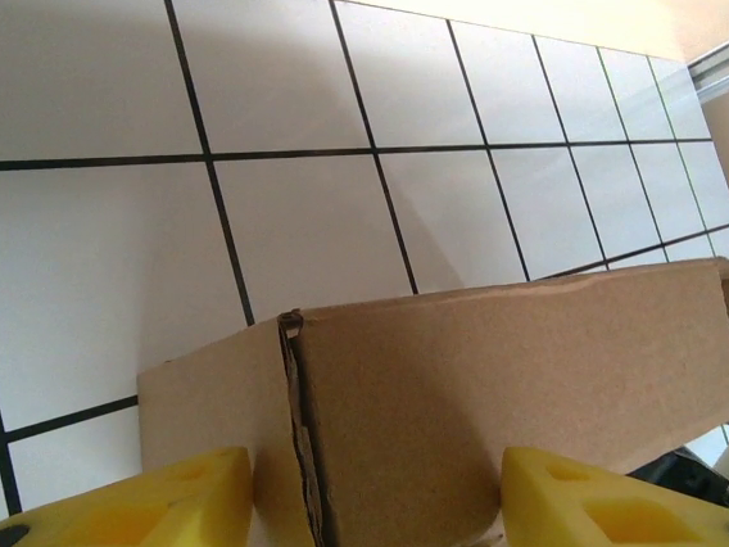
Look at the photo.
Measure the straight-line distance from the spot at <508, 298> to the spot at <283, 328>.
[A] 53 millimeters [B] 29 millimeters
A
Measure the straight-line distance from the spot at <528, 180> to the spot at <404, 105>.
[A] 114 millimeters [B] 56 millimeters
A
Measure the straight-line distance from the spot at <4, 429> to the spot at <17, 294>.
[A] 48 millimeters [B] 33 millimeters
A
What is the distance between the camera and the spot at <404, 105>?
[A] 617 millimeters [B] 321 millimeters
B
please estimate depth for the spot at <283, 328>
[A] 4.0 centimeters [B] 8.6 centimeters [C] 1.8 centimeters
B
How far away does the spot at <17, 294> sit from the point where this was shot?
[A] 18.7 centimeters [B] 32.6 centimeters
A
